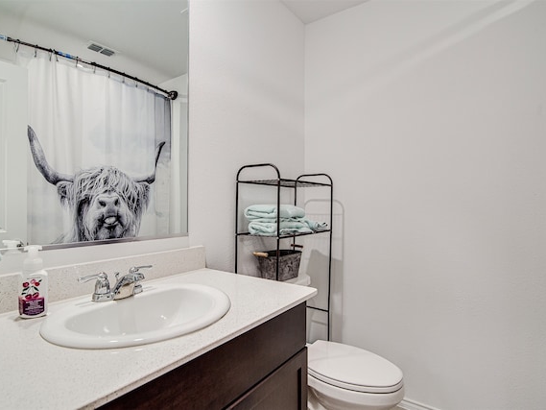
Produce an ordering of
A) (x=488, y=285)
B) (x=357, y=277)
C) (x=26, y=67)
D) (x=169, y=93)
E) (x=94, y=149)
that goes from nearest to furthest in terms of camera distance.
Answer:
(x=26, y=67), (x=94, y=149), (x=169, y=93), (x=488, y=285), (x=357, y=277)

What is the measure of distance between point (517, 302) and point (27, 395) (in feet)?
5.71

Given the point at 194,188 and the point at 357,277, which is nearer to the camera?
the point at 194,188

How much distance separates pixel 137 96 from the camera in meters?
1.09

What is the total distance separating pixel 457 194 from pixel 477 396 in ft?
3.15

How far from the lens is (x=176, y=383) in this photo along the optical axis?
57cm

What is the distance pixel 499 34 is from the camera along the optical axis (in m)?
1.44

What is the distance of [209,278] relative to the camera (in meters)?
1.12

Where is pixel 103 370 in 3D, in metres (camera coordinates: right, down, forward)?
(-0.29, 0.28, 0.51)

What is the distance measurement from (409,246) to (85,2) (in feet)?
5.68

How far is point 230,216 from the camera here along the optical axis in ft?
4.85

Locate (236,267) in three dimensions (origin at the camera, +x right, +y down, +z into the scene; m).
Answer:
(-0.18, 0.30, 1.47)

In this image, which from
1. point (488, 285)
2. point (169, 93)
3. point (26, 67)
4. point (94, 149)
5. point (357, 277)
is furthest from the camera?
point (357, 277)

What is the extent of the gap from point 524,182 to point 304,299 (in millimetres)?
1174

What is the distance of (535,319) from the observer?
1346 mm

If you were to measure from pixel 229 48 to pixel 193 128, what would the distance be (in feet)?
1.60

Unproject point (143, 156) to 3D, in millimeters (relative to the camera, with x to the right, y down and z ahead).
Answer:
(-483, -178, 1112)

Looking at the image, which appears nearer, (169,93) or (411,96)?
(169,93)

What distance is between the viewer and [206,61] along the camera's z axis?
1343mm

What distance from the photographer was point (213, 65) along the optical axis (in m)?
1.38

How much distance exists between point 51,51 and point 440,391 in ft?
7.07

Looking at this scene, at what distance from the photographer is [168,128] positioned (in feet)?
3.92
